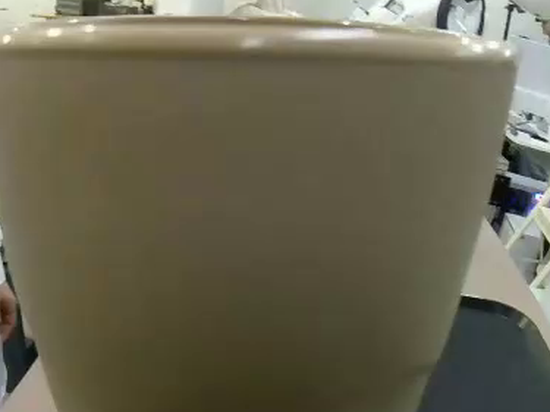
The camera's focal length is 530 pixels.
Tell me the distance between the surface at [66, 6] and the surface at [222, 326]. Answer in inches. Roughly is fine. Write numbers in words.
one hundred sixty-eight inches
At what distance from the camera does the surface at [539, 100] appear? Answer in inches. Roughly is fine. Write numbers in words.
eighty-five inches
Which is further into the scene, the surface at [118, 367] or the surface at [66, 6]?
the surface at [66, 6]
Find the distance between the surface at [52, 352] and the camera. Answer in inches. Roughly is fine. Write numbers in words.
three inches
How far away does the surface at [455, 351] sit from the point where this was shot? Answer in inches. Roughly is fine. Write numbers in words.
twenty-two inches
